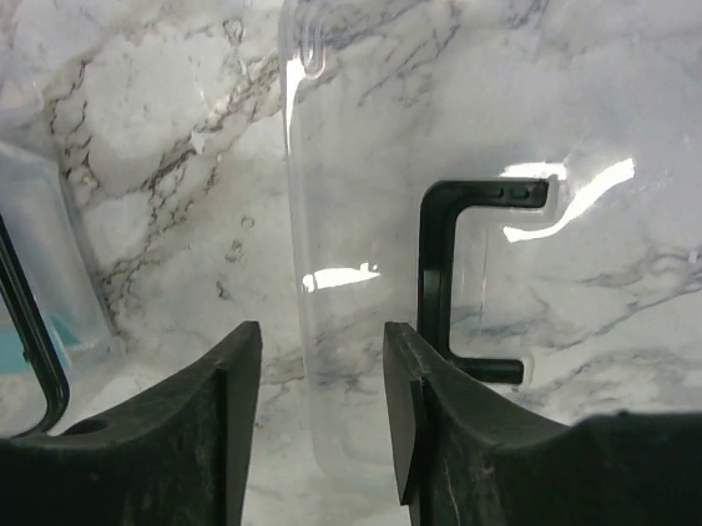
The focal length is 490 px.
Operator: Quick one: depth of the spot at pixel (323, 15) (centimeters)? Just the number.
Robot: 16.7
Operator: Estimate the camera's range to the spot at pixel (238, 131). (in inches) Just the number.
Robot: 7.4
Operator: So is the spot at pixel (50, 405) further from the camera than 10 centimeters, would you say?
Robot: Yes
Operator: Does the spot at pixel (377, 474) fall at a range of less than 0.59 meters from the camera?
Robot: Yes
